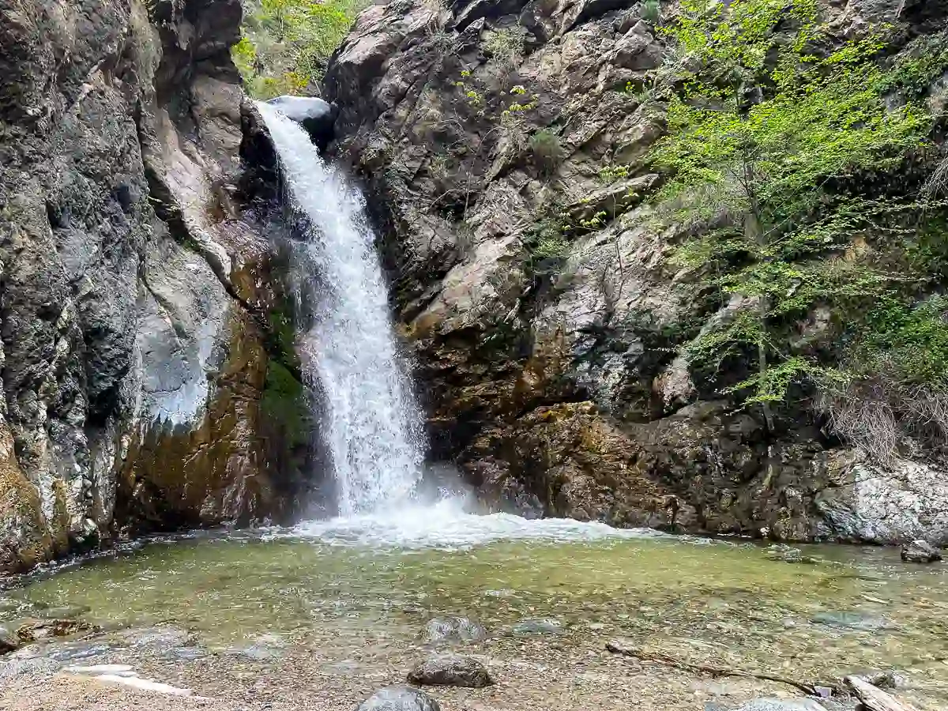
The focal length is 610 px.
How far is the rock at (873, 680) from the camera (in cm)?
369.7
